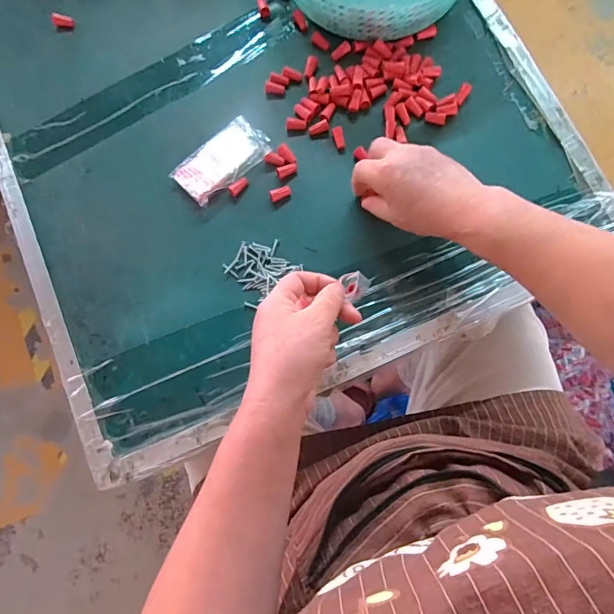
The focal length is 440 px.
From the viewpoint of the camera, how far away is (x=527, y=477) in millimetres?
328

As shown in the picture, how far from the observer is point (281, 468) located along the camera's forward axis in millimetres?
308

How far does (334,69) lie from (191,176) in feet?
0.673

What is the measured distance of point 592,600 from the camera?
154mm

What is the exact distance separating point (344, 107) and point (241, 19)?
0.570ft

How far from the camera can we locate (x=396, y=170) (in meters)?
0.389

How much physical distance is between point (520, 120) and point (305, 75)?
9.70 inches

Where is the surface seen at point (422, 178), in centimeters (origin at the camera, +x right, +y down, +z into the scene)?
(10.0, -11.1, 38.5)

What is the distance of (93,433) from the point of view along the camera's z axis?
17.32 inches

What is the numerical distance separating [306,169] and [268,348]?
249 millimetres

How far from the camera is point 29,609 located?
3.573ft

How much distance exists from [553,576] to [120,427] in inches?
15.40

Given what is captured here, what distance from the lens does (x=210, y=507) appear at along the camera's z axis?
0.282 metres

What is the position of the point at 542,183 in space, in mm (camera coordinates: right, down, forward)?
(255, -134, 481)

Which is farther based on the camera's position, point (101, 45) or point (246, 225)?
point (101, 45)

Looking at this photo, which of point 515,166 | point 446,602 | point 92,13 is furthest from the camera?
point 92,13

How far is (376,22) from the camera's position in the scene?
471 mm

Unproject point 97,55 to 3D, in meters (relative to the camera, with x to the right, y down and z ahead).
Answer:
(-0.250, -0.300, 0.530)

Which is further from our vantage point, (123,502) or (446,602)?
(123,502)

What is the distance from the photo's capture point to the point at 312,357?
1.040 ft

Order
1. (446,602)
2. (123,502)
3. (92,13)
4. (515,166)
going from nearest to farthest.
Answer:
(446,602) < (515,166) < (92,13) < (123,502)

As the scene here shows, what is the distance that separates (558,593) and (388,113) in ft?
1.518

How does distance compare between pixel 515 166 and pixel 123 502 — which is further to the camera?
pixel 123 502
